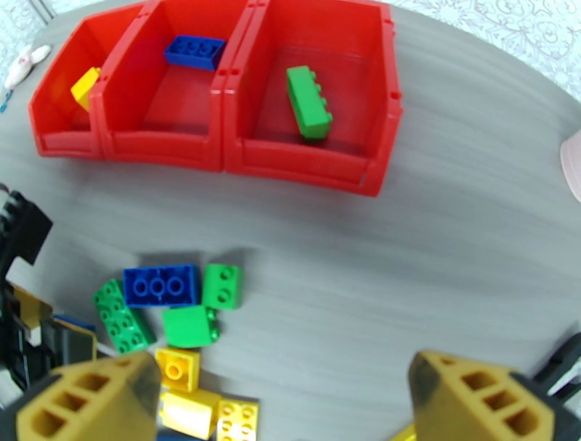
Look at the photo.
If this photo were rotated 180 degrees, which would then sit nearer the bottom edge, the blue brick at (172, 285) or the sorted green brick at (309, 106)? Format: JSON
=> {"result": "the sorted green brick"}
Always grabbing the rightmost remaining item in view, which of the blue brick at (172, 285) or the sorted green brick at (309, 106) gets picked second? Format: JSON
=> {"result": "the blue brick"}
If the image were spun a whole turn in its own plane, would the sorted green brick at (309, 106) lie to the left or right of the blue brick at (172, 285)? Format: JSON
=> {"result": "right"}
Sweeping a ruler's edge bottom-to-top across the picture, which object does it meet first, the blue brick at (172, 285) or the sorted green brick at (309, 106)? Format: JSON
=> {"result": "the blue brick"}
